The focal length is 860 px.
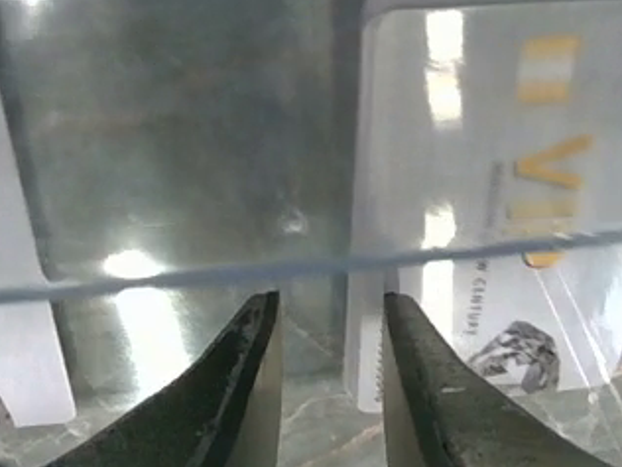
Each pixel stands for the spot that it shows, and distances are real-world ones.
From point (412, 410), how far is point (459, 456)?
0.045 feet

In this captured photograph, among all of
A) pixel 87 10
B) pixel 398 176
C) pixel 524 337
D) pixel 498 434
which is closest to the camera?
pixel 498 434

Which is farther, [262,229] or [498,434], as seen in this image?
[262,229]

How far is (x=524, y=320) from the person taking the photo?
0.575ft

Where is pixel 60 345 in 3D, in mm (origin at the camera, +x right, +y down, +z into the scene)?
(-48, 21, 165)

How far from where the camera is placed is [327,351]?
17.7cm

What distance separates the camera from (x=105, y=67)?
0.425 ft

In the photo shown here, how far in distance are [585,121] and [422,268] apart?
0.132 ft

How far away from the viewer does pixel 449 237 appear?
15.5 centimetres

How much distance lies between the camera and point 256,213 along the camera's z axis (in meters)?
0.15

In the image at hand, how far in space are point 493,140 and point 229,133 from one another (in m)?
0.04

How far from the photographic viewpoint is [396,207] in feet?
0.49

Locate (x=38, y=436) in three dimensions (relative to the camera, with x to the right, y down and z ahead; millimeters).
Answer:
(-57, 42, 182)

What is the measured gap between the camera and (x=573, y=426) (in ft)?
0.68

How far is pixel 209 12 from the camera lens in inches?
4.96

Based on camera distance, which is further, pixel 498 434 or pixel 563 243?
pixel 563 243

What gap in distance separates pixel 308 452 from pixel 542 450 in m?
0.12

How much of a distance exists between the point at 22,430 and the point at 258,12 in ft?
0.34

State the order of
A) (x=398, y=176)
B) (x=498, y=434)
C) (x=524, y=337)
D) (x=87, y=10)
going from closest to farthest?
1. (x=498, y=434)
2. (x=87, y=10)
3. (x=398, y=176)
4. (x=524, y=337)

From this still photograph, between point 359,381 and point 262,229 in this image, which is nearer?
point 262,229

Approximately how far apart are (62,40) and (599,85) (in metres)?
0.09

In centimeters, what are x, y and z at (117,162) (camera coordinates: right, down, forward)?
(-3.2, -1.2, 14.1)

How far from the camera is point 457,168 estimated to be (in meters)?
0.15
